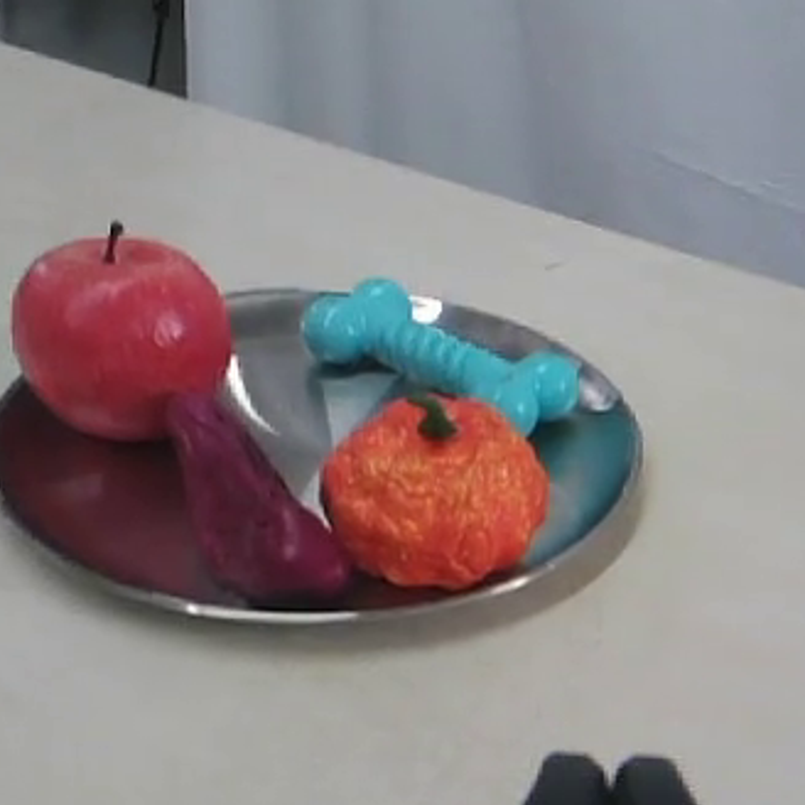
sensor-to-red apple distance: 463 mm
the red apple est. width: 81 mm
